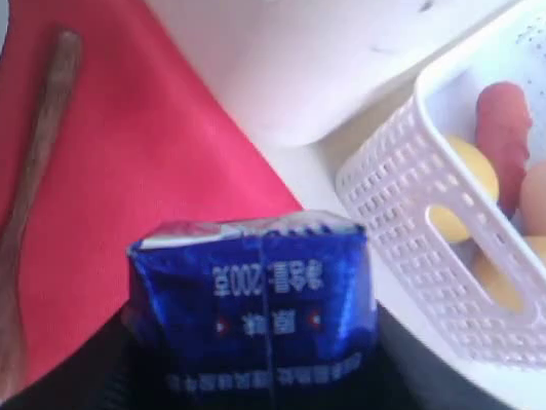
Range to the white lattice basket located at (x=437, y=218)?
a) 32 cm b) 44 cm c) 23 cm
c
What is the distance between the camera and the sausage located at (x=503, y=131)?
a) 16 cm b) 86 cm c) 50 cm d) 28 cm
d
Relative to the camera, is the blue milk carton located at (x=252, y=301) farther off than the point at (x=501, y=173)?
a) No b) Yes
a
